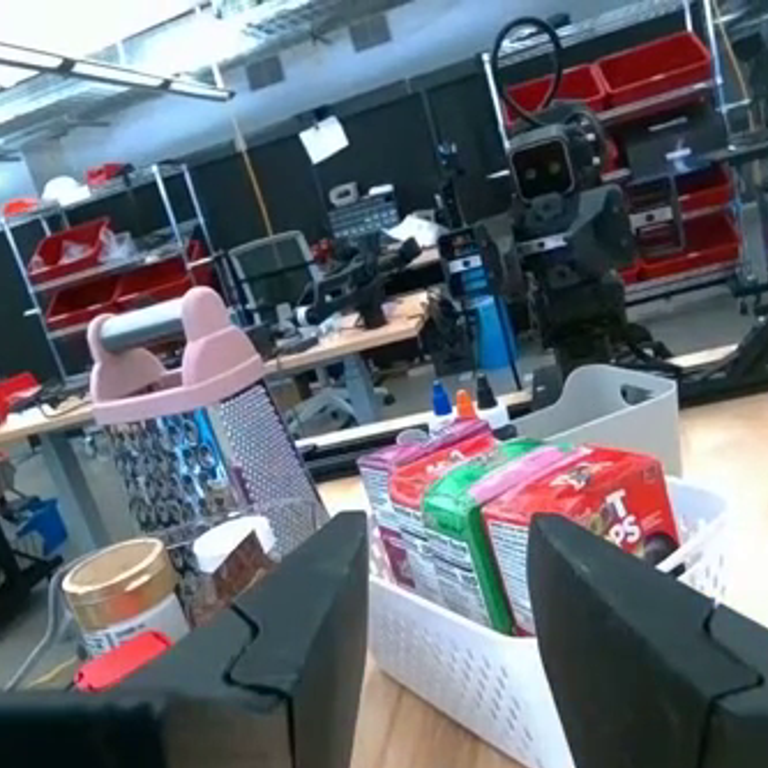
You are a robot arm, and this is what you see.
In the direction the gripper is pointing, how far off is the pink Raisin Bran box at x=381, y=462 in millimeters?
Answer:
293 millimetres
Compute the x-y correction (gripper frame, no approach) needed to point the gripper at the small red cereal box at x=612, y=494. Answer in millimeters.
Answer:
Right: 85 millimetres, then down: 81 millimetres
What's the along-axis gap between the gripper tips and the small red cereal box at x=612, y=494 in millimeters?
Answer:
189 millimetres
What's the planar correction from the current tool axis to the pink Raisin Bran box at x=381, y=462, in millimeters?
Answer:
Left: 13 millimetres, then down: 110 millimetres
